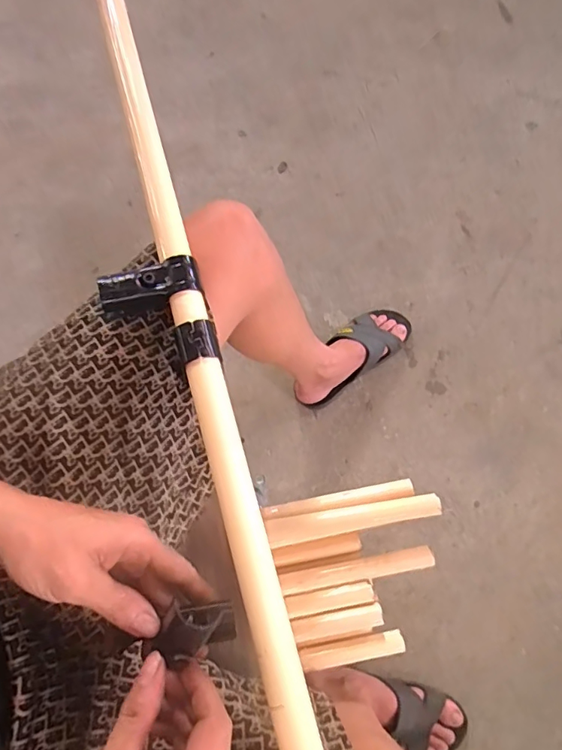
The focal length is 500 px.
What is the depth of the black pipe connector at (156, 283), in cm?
41.2
